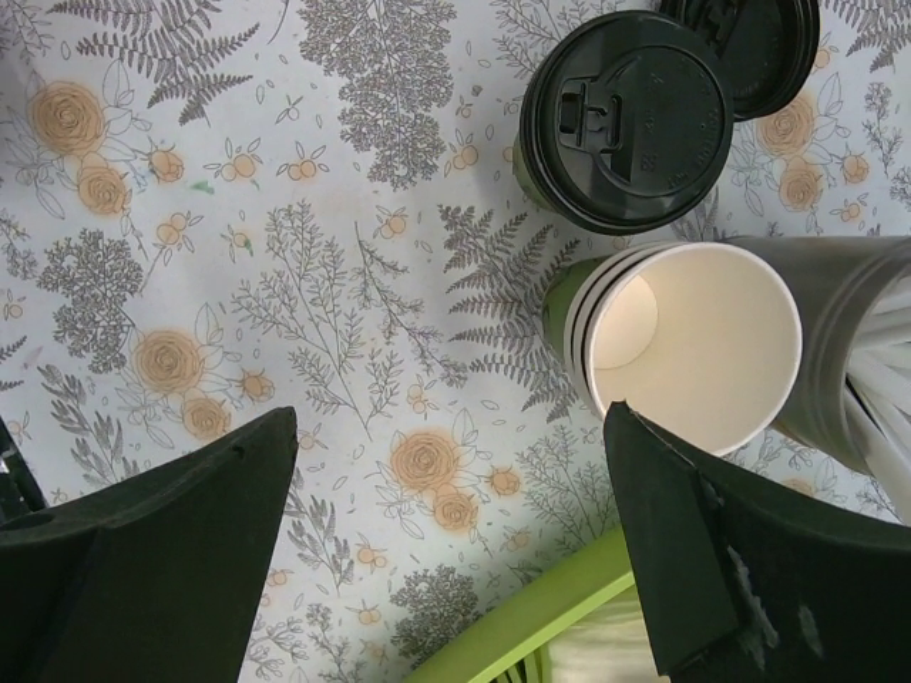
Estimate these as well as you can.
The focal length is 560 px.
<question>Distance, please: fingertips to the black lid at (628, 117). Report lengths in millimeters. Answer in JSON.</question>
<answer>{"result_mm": 154}</answer>
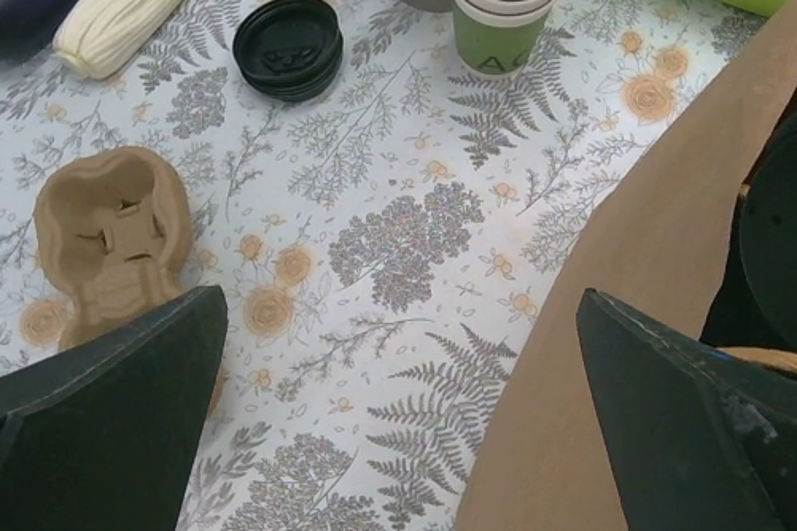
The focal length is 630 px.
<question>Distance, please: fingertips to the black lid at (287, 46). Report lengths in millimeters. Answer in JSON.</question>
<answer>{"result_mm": 434}</answer>
